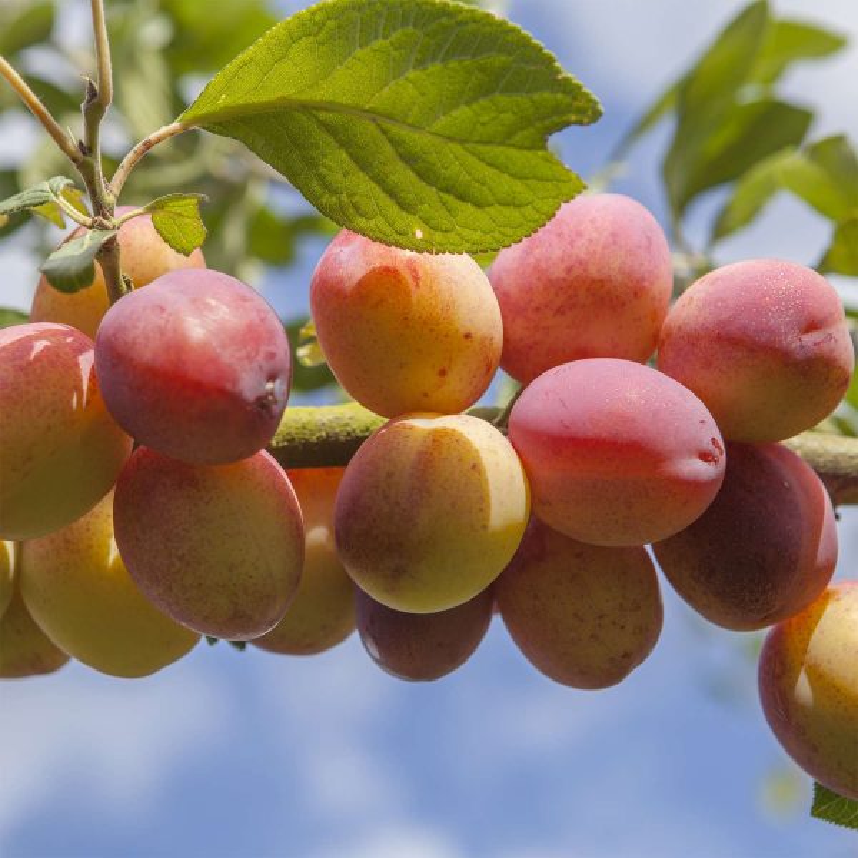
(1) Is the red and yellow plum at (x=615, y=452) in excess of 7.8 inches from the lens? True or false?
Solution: true
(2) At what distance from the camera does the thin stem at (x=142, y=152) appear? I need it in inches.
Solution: 16.1 inches
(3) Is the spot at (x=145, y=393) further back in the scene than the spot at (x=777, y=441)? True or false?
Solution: false
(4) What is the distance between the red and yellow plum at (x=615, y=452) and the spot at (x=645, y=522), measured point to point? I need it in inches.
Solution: 0.7 inches
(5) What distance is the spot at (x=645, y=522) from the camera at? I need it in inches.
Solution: 16.3 inches
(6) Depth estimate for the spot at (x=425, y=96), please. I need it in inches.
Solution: 15.9 inches
